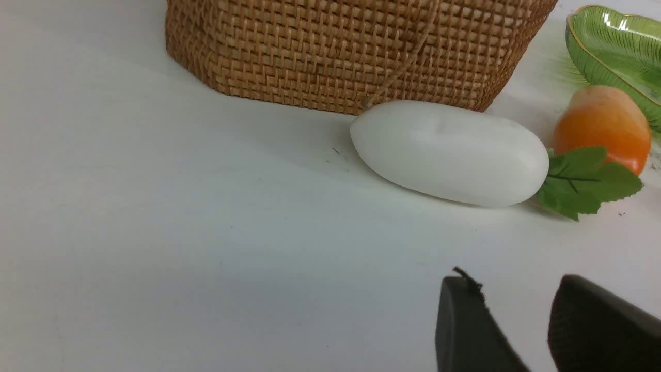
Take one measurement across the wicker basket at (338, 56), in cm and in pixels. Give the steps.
Actual size ≈ 24.1 cm
Opposite edges: (173, 57), (520, 57)
Size in pixels = 520 - 173 = 347 px
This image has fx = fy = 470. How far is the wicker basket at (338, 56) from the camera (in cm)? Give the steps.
Depth = focal length * actual size / size in pixels = 470 * 24.1 / 347 = 32.6 cm
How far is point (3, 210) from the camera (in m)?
0.211
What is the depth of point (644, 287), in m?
0.316
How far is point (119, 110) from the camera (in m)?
0.279
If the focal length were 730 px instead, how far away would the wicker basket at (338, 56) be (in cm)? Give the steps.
Depth = focal length * actual size / size in pixels = 730 * 24.1 / 347 = 50.7 cm
